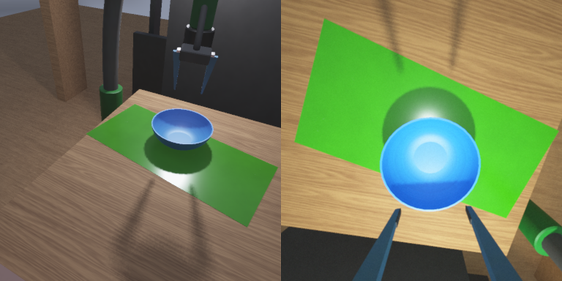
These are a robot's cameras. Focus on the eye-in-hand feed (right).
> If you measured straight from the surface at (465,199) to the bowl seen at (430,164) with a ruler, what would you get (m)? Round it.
My estimate is 0.13 metres.
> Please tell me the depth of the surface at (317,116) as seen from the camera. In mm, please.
294 millimetres.
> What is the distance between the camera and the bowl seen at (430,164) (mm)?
The depth is 298 millimetres.
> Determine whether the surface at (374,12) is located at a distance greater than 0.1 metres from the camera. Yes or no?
Yes
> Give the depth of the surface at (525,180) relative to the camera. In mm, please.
It's about 299 millimetres away.
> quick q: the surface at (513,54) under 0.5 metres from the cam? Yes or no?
Yes
